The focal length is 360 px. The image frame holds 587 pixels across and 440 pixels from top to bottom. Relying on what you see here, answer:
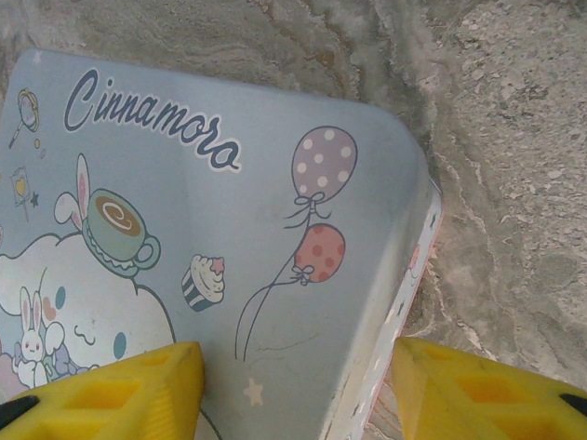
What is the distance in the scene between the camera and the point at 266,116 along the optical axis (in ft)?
0.286

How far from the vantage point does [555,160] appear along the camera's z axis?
0.121m

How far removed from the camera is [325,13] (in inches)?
6.65

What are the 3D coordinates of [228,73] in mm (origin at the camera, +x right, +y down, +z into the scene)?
(-35, -79, 194)

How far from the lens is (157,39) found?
8.82 inches

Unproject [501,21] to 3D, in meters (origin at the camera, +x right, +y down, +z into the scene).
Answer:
(0.077, -0.073, 0.133)

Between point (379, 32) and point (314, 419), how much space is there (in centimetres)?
15.0

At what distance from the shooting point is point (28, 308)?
0.437ft

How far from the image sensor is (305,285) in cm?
8.0

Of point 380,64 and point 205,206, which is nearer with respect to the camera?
point 205,206

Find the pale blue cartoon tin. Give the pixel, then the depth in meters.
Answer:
[229,229], 0.091 meters

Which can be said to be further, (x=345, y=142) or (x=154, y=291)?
(x=154, y=291)

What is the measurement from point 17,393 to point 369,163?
0.150 metres

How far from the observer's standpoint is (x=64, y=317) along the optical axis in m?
0.123

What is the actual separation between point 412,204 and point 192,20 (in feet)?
0.649

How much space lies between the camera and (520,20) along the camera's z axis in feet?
0.426

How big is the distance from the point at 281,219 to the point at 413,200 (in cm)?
2.9

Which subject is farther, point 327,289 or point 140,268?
point 140,268
